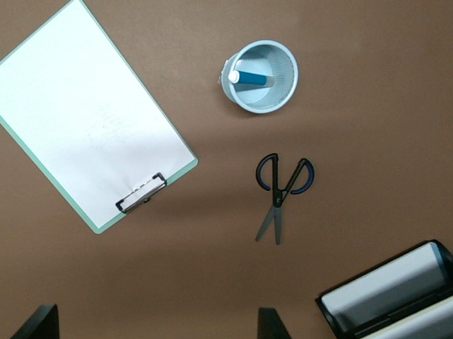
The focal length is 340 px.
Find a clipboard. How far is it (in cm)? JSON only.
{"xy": [67, 96], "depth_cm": 53.3}
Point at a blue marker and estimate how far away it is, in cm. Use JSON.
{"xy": [238, 77], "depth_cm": 41.8}
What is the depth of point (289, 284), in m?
0.63
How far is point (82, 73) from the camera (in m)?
0.52
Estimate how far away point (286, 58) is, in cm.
43.4
